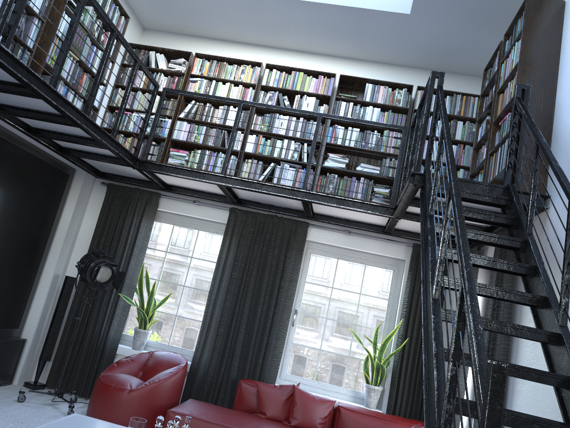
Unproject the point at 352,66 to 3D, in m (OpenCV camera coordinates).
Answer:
(0.84, -1.59, 6.11)

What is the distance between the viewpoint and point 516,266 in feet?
8.77

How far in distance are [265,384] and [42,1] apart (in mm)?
4003

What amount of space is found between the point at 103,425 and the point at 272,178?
310 centimetres

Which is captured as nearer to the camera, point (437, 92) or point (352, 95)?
point (437, 92)

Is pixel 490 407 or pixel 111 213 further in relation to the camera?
pixel 111 213

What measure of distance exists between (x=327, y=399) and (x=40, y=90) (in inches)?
144

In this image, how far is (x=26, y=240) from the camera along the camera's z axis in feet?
17.0

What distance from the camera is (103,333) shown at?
5.47 m

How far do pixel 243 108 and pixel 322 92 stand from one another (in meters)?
0.95

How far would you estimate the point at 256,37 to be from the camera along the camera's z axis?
242 inches

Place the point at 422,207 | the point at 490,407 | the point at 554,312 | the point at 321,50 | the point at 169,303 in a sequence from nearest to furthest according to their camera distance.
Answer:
the point at 490,407 → the point at 554,312 → the point at 422,207 → the point at 169,303 → the point at 321,50

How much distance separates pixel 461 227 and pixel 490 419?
3.01 feet

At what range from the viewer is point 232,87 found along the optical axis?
592cm

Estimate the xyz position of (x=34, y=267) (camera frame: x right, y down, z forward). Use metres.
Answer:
(-2.74, 0.80, 5.39)

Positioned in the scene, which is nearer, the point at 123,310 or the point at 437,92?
the point at 437,92

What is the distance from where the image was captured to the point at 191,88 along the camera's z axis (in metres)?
5.98

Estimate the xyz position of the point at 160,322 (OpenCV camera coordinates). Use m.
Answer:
(-1.44, 1.48, 5.70)

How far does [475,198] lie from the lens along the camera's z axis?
10.9ft

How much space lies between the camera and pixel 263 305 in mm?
5384

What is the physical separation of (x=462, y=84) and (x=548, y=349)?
13.8ft

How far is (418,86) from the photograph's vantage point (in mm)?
5644

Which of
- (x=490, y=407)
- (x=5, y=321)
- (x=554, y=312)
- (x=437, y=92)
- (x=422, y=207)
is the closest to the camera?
(x=490, y=407)
